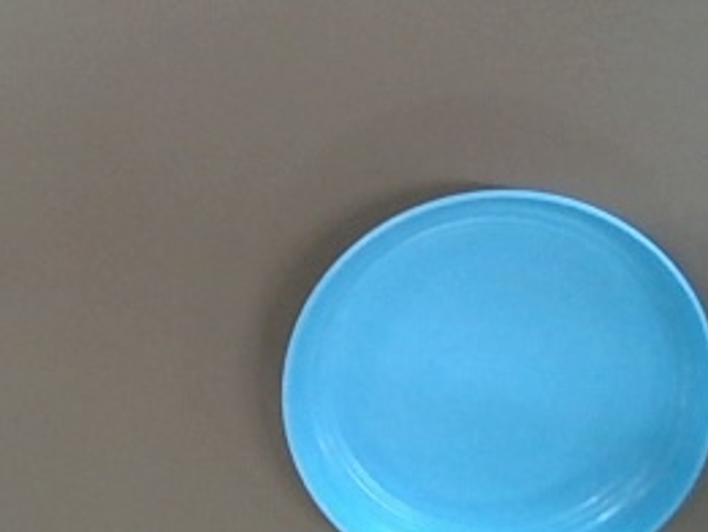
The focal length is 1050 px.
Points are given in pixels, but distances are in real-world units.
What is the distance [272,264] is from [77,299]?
98mm

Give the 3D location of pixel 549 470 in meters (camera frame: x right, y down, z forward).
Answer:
(0.094, 0.099, 0.524)

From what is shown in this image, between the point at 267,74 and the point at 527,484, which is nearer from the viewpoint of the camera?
the point at 267,74

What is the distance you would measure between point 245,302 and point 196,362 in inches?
1.56

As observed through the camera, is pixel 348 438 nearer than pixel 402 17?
No

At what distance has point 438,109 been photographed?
1.579 feet

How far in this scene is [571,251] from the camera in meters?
0.493

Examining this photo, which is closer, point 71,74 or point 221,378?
point 71,74

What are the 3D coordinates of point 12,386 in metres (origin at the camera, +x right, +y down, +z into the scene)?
(-0.172, 0.061, 0.519)

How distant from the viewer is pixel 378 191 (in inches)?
19.36

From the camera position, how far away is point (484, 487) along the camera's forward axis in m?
0.527

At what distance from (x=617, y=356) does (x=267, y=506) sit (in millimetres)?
187

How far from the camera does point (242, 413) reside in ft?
1.711

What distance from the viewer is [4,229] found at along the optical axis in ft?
1.631

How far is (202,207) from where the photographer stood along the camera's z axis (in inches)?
19.44

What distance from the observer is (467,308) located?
1.649 feet

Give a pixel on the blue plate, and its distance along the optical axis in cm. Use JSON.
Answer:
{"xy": [503, 389], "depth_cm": 51.4}

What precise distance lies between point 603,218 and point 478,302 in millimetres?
69
